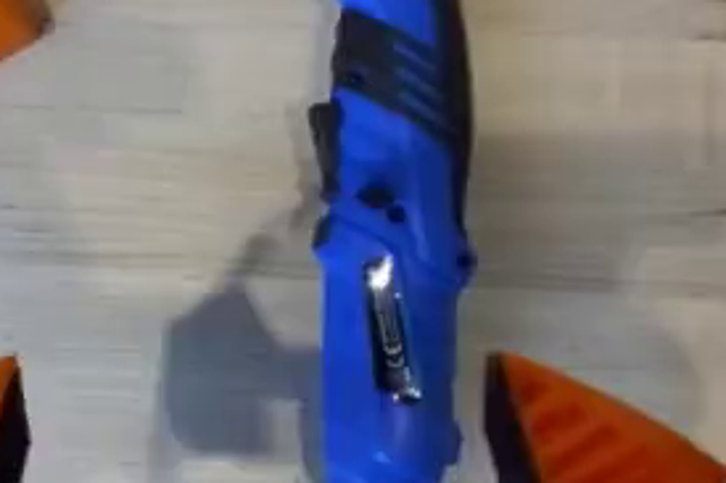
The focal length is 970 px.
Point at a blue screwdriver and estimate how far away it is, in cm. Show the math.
Position in the image: (392, 122)
Edges: (320, 263), (473, 260)
Apparent size = √((473 - 320)² + (263 - 260)²) = 153 px
True size ≈ 5.2 cm
Distance = focal length × true size / apparent size = 970 × 5.2 / 153 = 33.0 cm
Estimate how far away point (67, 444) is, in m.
0.380
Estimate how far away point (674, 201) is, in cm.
34.9
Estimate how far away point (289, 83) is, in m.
0.359
